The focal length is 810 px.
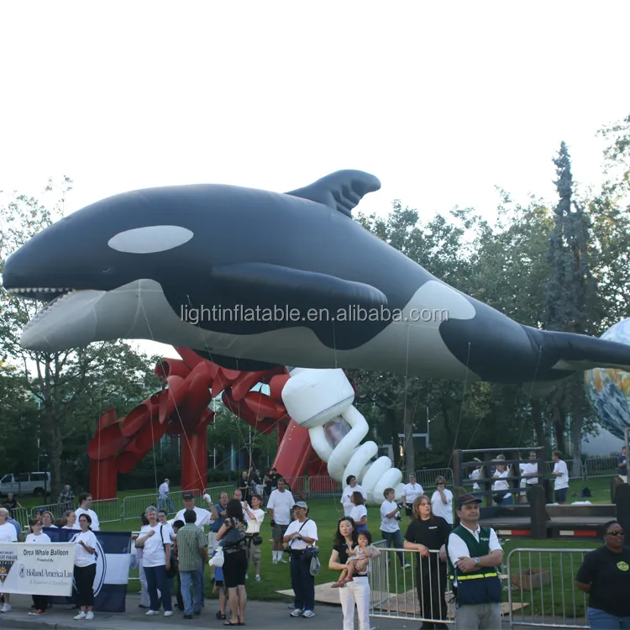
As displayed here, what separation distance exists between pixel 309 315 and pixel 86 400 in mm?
21840

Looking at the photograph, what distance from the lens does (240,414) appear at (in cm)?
2697

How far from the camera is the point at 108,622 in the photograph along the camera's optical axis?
991 cm

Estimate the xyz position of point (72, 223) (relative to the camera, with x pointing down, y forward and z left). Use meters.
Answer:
(-0.99, 8.75, 2.62)

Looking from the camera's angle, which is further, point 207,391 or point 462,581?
point 207,391

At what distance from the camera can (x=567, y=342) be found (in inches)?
431

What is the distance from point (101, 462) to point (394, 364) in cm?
1879

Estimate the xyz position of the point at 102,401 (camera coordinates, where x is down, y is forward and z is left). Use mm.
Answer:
(3094, 29125, 7622)

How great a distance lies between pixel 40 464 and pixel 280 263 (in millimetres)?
40623

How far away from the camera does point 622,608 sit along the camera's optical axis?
598 cm

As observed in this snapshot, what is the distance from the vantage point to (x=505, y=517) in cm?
1121

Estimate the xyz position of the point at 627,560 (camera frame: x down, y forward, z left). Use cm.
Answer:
(185, 611, -235)

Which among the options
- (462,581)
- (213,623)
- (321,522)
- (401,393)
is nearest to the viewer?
(462,581)

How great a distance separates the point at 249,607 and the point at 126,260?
16.2ft

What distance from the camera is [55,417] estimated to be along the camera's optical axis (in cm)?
2816

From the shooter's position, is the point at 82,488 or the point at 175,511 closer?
the point at 175,511

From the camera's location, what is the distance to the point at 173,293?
28.6 feet

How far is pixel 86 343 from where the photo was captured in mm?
8969

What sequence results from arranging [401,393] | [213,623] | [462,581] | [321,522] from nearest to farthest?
[462,581] → [213,623] → [321,522] → [401,393]

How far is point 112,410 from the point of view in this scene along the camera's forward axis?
27.2 metres

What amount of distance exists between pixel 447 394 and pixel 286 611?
26099 millimetres

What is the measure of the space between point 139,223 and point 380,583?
4.96m

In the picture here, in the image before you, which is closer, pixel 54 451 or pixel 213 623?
pixel 213 623
